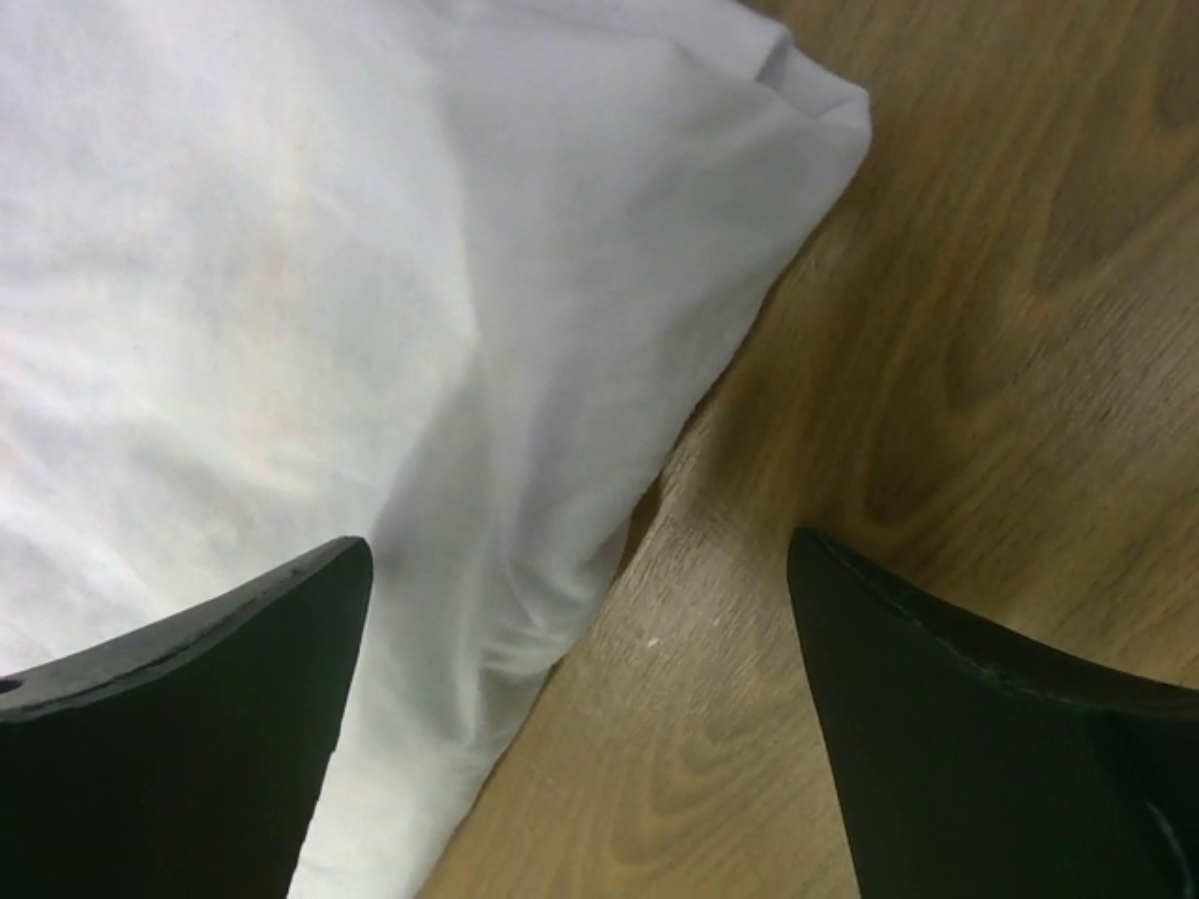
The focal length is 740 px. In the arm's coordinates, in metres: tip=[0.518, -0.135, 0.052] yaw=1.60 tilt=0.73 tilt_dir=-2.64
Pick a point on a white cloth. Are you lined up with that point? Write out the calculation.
White cloth: at (405, 272)
Where the gripper would land, going straight down: (607, 526)
Gap right in the image ≈ -0.049 m
Gap up in the image ≈ 0.055 m
Image right, in the arm's axes = (cos(yaw), sin(yaw)) = (cos(1.60), sin(1.60)) = (-0.029, 1.000)
Image up, in the arm's axes = (-sin(yaw), cos(yaw)) = (-1.000, -0.029)
Move = gap right × image right + gap up × image up = -0.049 × (-0.029, 1.000) + 0.055 × (-1.000, -0.029) = (-0.054, -0.051) m
New position = tip + move = (0.518, -0.135) + (-0.054, -0.051) = (0.464, -0.186) m
Distance to move = √((-0.054)² + (-0.051)²) = 0.074 m
Lined up (within 0.02 m)? 0.074 ≥ 0.02, so no
